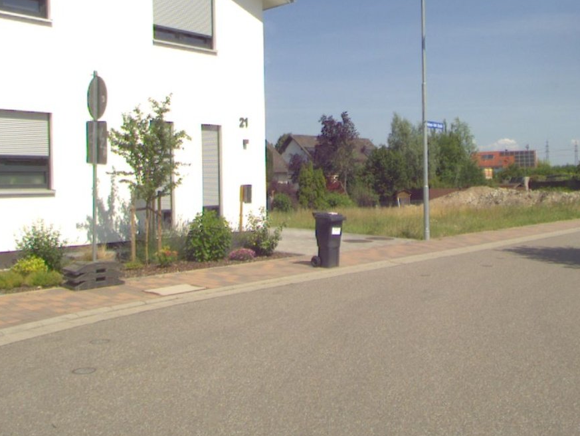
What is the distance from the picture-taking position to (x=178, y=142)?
11.8 m

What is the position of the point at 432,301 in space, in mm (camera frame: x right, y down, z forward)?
(1865, 1049, 8549)

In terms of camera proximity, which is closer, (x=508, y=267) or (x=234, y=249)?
(x=508, y=267)

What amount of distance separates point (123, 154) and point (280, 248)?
4.20 meters

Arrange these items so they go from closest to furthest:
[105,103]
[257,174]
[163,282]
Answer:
[105,103], [163,282], [257,174]

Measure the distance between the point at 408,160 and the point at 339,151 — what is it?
13.3 metres

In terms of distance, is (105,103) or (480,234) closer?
(105,103)

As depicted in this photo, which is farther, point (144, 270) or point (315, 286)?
point (144, 270)

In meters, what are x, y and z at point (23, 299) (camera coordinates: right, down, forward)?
(-3.44, 1.01, 8.62)

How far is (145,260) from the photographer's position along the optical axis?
39.5ft

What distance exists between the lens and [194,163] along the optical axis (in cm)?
1441

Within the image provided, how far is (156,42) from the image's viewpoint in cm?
1359

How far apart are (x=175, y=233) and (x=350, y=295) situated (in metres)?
4.90

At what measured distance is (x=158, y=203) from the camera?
11935 millimetres

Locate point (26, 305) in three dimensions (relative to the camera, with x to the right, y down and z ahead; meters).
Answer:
(-3.24, 1.02, 8.21)

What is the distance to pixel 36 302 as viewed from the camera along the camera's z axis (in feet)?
27.6

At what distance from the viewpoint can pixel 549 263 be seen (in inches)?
485

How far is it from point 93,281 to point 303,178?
4597 cm

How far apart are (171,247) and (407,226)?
24.1 feet

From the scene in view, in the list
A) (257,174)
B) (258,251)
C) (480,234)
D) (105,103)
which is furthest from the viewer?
(480,234)

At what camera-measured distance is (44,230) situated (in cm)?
1115

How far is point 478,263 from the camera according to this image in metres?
12.4

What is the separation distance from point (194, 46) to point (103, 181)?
379 centimetres
